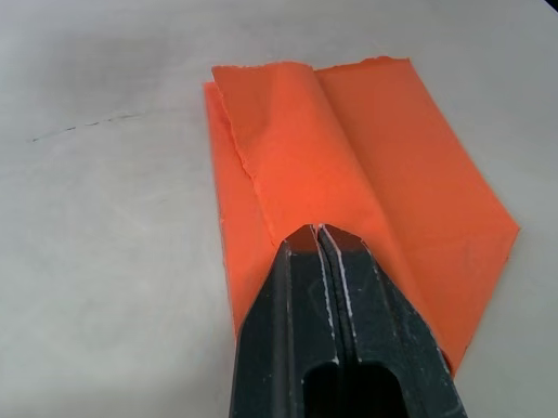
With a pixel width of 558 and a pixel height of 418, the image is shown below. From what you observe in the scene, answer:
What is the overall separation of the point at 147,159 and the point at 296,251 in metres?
0.060

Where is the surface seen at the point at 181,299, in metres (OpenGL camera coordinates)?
(-0.022, -0.020, -0.094)

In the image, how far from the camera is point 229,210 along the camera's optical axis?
104 millimetres

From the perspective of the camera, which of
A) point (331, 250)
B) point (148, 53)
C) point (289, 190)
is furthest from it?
point (148, 53)

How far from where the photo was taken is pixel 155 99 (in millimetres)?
133

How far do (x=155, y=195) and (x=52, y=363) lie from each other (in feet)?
0.150

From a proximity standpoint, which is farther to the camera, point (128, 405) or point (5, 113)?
point (5, 113)

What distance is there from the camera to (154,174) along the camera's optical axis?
4.56 inches

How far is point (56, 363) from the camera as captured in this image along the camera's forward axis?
0.085 m

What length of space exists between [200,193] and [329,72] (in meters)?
0.065

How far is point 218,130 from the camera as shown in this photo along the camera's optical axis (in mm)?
121

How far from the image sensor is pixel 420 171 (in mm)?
119

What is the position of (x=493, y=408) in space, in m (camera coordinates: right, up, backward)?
(0.042, -0.040, -0.083)

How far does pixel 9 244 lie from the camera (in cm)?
10.1

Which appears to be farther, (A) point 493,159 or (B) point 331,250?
(A) point 493,159

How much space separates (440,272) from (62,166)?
0.332 feet

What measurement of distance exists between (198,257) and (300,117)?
47 millimetres

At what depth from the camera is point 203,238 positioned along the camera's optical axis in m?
0.104

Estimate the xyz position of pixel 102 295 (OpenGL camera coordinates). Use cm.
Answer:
(-3.9, -1.9, -9.4)

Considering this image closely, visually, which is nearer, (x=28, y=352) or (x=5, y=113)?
(x=28, y=352)

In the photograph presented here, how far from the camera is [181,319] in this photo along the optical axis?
0.300ft

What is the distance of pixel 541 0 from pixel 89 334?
208 mm

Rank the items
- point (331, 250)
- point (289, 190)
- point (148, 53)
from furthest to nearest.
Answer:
point (148, 53) → point (289, 190) → point (331, 250)
